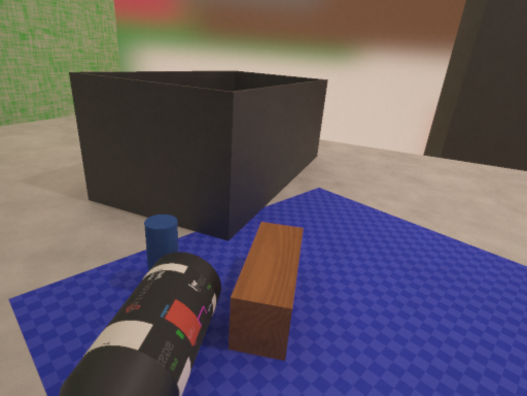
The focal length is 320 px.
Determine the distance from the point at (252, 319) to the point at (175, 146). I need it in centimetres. 20 centimetres
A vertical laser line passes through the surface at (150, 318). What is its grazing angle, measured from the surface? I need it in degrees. 81°
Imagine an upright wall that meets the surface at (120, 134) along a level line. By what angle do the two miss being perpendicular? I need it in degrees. 90°
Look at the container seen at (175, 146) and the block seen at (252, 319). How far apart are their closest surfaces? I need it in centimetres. 5 centimetres
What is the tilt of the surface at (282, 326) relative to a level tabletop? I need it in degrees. 90°
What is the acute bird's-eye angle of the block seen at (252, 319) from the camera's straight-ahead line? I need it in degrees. 8°
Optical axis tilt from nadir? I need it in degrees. 67°
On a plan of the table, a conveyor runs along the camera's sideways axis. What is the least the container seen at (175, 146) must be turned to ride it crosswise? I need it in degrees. 21°
